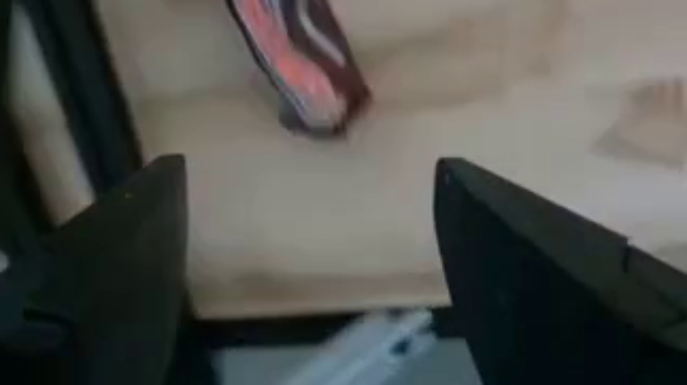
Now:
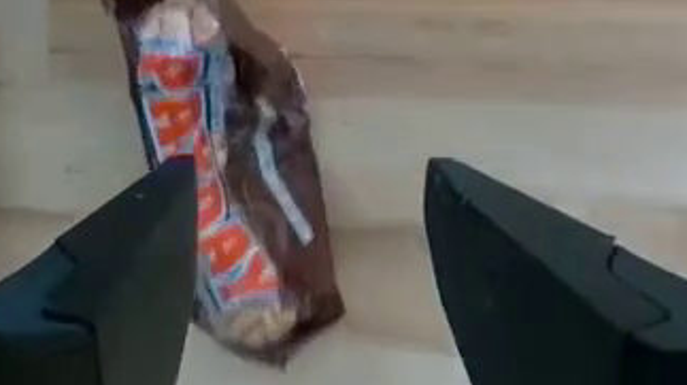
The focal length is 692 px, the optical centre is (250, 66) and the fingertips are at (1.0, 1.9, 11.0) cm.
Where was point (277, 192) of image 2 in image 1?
[319, 40]
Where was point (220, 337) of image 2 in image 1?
[310, 129]
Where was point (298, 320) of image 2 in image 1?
[347, 109]
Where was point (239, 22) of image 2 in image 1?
out of view
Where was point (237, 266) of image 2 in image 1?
[309, 86]
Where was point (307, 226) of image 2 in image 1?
[341, 56]
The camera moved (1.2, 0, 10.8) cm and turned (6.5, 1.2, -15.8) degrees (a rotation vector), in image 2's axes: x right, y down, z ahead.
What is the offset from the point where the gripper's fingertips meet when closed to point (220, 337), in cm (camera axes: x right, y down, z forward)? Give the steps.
Same point in image 1: (310, 129)
Lens distortion: small
Without the rotation = (310, 129) rotated by (-6.5, -1.2, 15.8) degrees = (266, 221)
Shift in y = 221 − 337 = -116 px
Pixels from centre = 221 − 66 = 155 px
Depth = (focal length × move down − pixels from centre × move ahead) ÷ shift = (692 × 0 − 155 × 10.8) ÷ (-116) = (0 − 1674) ÷ (-116) = -1674 ÷ (-116) = 14.4 cm
Right of the camera = (x − centre x) × depth ÷ focal length = (220 − 250) × 14.4 ÷ 692 = -0.6 cm
Down from the camera = (y − centre y) × depth ÷ focal length = (337 − 66) × 14.4 ÷ 692 = 5.6 cm
From the fingertips = (right, down, depth) − fingertips = (-0.6, 5.6, 14.4) − (1.0, 1.9, 11.0) = (-1.6, 3.7, 3.4) cm
Would the fingertips close on that exact spot? no
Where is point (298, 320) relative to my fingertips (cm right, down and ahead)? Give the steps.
Same point in image 1: (347, 109)
Lens distortion: small
Without the rotation = (347, 109) rotated by (-6.5, -1.2, 15.8) degrees = (307, 211)
Shift in y = 211 − 320 = -109 px
Pixels from centre = 211 − 66 = 145 px
Depth = (focal length × move down − pixels from centre × move ahead) ÷ shift = (692 × 0 − 145 × 10.8) ÷ (-109) = (0 − 1566) ÷ (-109) = -1566 ÷ (-109) = 14.4 cm
Right of the camera = (x − centre x) × depth ÷ focal length = (298 − 250) × 14.4 ÷ 692 = 1.0 cm
Down from the camera = (y − centre y) × depth ÷ focal length = (320 − 66) × 14.4 ÷ 692 = 5.3 cm
From the fingertips = (right, down, depth) − fingertips = (1.0, 5.3, 14.4) − (1.0, 1.9, 11.0) = (0.0, 3.4, 3.4) cm
Would the fingertips close on that exact spot? no
